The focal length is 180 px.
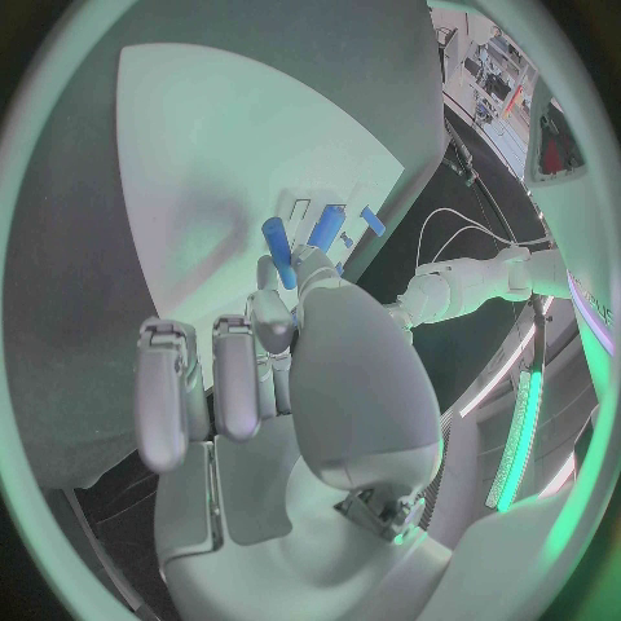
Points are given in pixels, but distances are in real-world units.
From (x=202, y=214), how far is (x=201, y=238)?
0.016 meters

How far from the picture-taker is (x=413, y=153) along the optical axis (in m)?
0.241

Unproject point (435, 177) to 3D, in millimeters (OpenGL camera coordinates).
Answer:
(537, 432, -514)

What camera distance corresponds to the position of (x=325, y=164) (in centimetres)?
13.7

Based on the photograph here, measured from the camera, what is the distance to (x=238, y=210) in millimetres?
112

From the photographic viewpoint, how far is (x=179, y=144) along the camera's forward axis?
5.6 cm

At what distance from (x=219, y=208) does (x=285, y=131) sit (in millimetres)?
60

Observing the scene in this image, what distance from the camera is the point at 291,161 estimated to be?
0.368ft

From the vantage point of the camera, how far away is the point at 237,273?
16.0 centimetres

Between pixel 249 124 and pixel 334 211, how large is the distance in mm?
102

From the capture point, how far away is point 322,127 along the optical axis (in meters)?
0.105

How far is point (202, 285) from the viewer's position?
0.441ft

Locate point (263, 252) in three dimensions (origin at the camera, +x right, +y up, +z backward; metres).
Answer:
(-0.040, 0.045, -0.167)

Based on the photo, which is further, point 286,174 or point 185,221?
point 286,174

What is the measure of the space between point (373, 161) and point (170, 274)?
0.237 meters

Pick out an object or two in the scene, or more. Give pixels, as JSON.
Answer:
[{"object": "small blue cylindrical peg", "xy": [278, 241]}]

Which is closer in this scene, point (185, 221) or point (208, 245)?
point (185, 221)

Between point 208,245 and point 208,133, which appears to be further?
point 208,245
